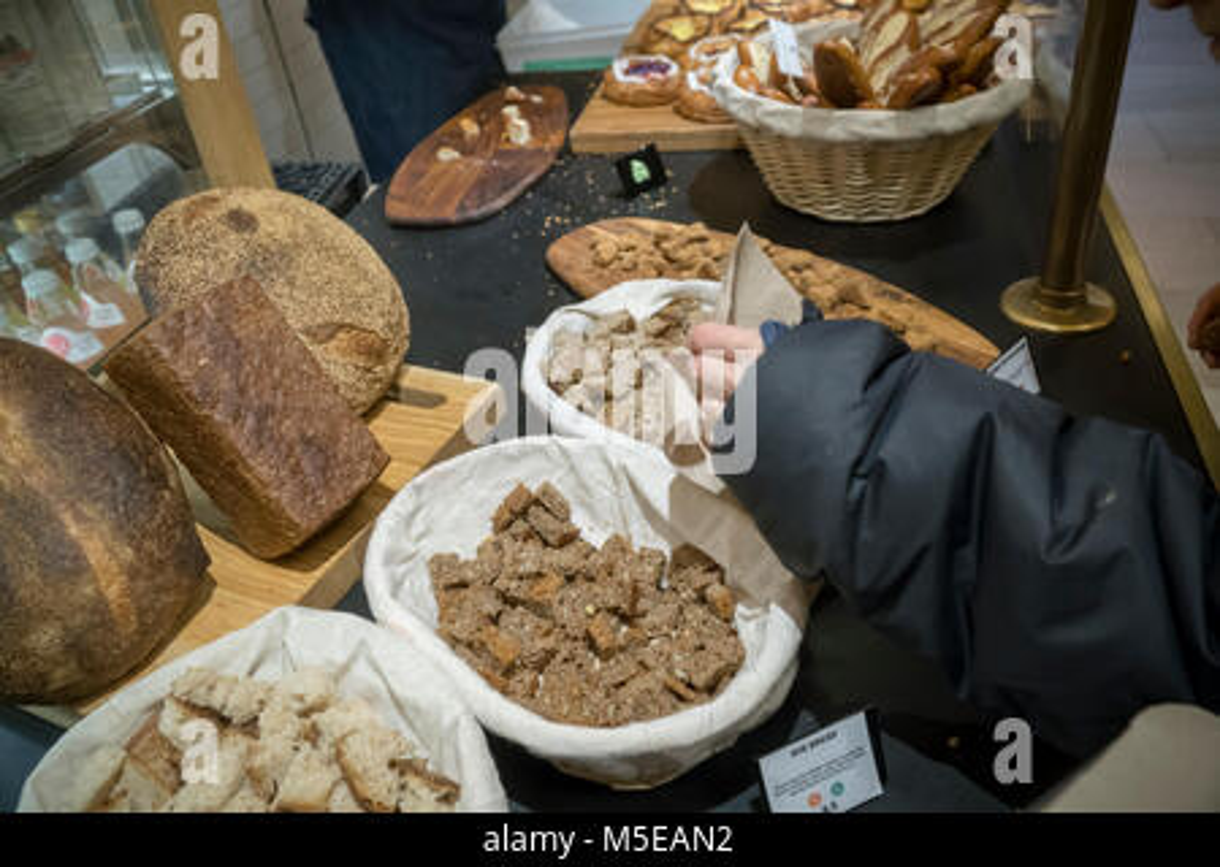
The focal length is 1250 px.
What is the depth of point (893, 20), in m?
1.43
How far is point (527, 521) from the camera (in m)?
1.08
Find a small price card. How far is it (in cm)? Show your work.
Location: (825, 770)
Opposite edges: (765, 792), (879, 749)
Size in pixels = √((879 - 765)² + (792 - 749)²) = 122 px
Real size ≈ 8.8 cm
Depth = focal length × real size / size in pixels = 1250 × 8.8 / 122 = 90.2 cm
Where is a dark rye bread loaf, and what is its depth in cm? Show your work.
Location: (250, 415)
Opposite edges: (164, 315), (334, 516)
Size in pixels = √((334 - 164)² + (516 - 315)²) = 263 px
Real size ≈ 21.9 cm
Depth = focal length × real size / size in pixels = 1250 × 21.9 / 263 = 104.1 cm
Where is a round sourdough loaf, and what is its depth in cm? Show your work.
Location: (288, 277)
Opposite edges: (161, 212), (408, 342)
Size in pixels = √((408 - 161)² + (342 - 212)²) = 279 px
Real size ≈ 26.0 cm
Depth = focal length × real size / size in pixels = 1250 × 26.0 / 279 = 116.5 cm
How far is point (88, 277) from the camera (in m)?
1.36
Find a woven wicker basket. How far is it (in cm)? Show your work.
Location: (863, 155)
Opposite edges: (749, 150), (971, 161)
Size in pixels = √((971 - 749)² + (161 - 150)²) = 222 px
Real size ≈ 25.2 cm
Depth = focal length × real size / size in pixels = 1250 × 25.2 / 222 = 141.9 cm
